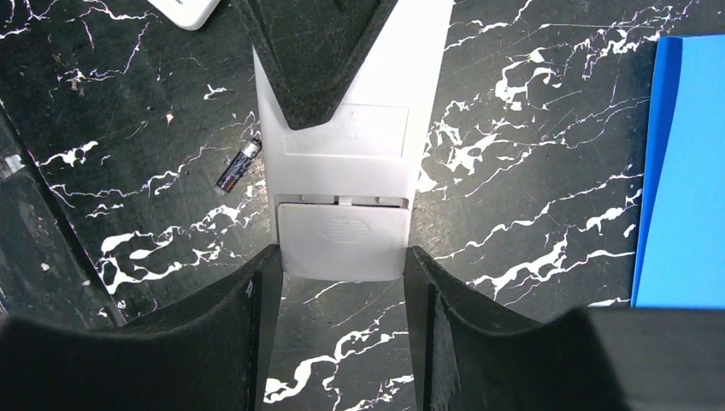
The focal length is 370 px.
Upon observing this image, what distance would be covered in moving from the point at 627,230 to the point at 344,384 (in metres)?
0.24

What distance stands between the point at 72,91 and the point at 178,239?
11.7cm

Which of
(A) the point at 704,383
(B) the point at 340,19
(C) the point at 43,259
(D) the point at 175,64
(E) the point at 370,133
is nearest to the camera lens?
(A) the point at 704,383

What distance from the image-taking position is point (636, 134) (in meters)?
0.26

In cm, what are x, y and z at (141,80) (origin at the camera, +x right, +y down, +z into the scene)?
(-14.5, -8.4, 24.0)

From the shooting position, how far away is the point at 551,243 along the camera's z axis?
0.28 meters

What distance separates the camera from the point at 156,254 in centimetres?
26.4

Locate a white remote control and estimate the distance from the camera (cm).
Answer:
(341,163), 12.1 cm

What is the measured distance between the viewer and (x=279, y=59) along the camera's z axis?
3.69 inches

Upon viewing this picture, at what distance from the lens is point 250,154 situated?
0.801ft

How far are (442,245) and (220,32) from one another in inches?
8.18

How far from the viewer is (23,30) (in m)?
0.23

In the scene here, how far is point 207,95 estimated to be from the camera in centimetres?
24.3

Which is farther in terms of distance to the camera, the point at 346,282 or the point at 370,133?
the point at 346,282

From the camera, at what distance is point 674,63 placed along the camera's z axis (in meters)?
0.24

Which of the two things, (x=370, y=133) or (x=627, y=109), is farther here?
(x=627, y=109)

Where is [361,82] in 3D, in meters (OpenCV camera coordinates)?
(-0.001, -0.036, 0.106)

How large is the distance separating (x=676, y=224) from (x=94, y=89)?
413mm
